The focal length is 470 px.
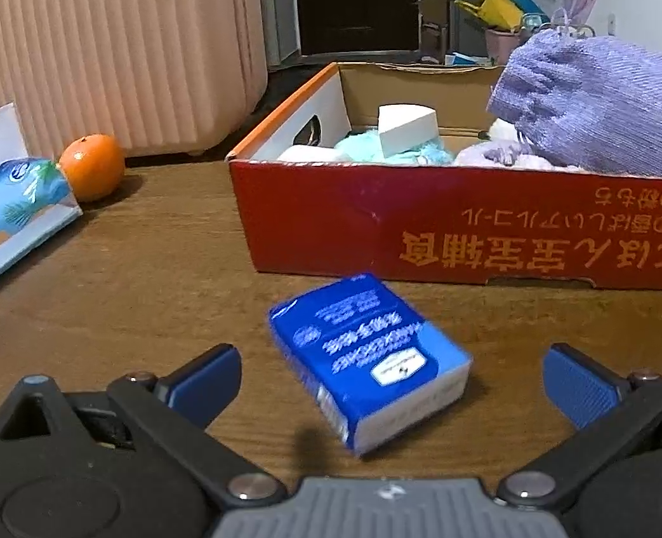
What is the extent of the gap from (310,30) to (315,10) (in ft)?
0.716

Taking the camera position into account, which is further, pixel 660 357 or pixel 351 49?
pixel 351 49

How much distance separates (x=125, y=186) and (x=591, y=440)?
1.374 feet

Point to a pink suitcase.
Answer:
(124, 30)

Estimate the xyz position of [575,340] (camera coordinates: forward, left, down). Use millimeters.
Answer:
(201, -114, 36)

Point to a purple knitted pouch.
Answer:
(612, 112)

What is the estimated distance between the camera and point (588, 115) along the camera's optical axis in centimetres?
21.7

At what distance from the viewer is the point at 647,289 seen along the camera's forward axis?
0.217m

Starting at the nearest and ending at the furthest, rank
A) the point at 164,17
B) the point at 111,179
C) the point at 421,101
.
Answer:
the point at 164,17 < the point at 111,179 < the point at 421,101

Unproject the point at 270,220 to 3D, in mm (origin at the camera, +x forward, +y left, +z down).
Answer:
(246, 32, -25)

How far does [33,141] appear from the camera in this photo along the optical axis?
42.5cm

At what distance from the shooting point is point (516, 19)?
80.37 inches

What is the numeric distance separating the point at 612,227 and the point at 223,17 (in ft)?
1.112

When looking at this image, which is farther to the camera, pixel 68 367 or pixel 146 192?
pixel 146 192

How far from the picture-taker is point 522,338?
0.680ft

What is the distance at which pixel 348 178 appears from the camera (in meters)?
0.218

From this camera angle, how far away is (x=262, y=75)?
18.34 inches

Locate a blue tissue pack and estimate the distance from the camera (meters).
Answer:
(371, 354), 0.177 meters

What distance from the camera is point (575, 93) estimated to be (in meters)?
0.228

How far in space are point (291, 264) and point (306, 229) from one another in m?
0.027
